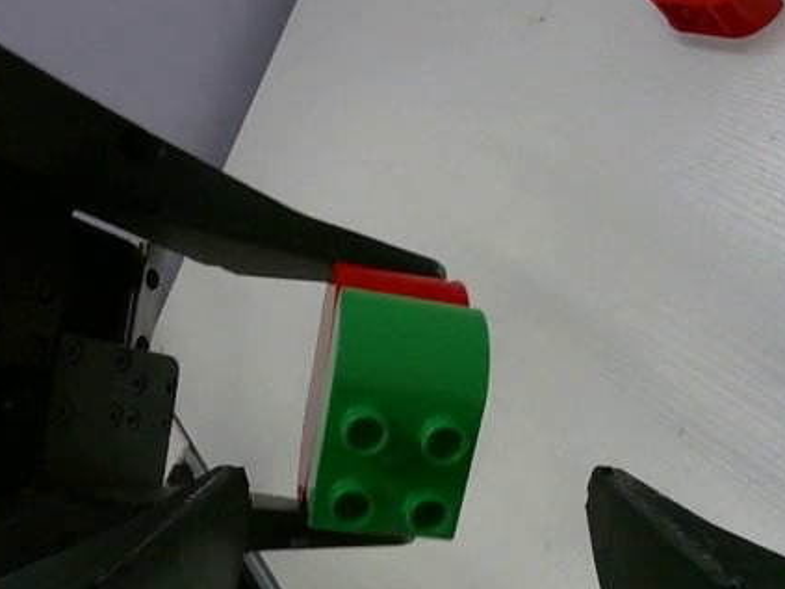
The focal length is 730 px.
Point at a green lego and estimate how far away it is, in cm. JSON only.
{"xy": [411, 359], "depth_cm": 14.5}
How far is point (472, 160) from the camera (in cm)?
45.7
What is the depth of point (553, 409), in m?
0.39
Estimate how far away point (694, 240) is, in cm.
34.7
